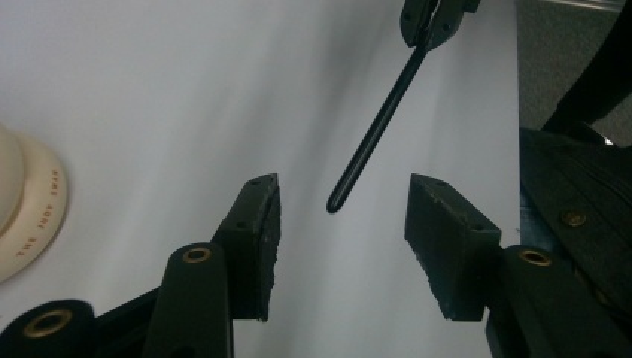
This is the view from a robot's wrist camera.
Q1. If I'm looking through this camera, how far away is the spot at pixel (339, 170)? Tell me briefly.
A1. Around 22.0 cm.

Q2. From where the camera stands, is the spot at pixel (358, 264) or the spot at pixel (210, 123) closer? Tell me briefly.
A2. Looks like the spot at pixel (358, 264).

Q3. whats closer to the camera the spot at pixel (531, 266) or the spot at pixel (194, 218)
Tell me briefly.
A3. The spot at pixel (531, 266) is the nearer one.

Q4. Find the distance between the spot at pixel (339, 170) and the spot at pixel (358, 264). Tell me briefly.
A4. Just about 6.3 cm.

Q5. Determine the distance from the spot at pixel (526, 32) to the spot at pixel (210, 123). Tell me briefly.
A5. ~117.7 cm

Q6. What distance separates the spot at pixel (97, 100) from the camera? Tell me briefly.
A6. Around 24.1 cm.

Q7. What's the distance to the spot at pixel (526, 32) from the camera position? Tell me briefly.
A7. The spot at pixel (526, 32) sits about 102.9 cm away.

